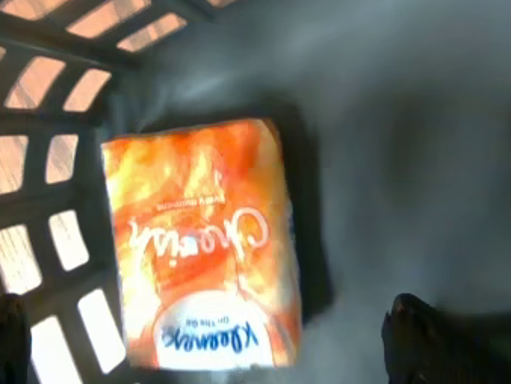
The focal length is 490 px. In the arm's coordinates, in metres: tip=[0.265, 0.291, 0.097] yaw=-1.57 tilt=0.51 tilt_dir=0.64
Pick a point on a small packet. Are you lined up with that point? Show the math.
Small packet: pixel (194, 179)
Spot straight below the gripper: (253, 258)
Offset right in the image ≈ -0.018 m
Offset up in the image ≈ 0.022 m
Image right, in the arm's axes = (cos(yaw), sin(yaw)) = (cos(-1.57), sin(-1.57)) = (0.001, -1.000)
Image up, in the arm's axes = (-sin(yaw), cos(yaw)) = (1.000, 0.001)
Move = offset right * image right + offset up * image up = -0.018 * (0.001, -1.000) + 0.022 * (1.000, 0.001) = (0.022, 0.018) m
New position = tip + move = (0.265, 0.291) + (0.022, 0.018) = (0.287, 0.309) m
Distance to move = sqrt(0.022^2 + 0.018^2) = 0.028 m
Lined up (within 0.02 m)? 0.028 >= 0.02, so no
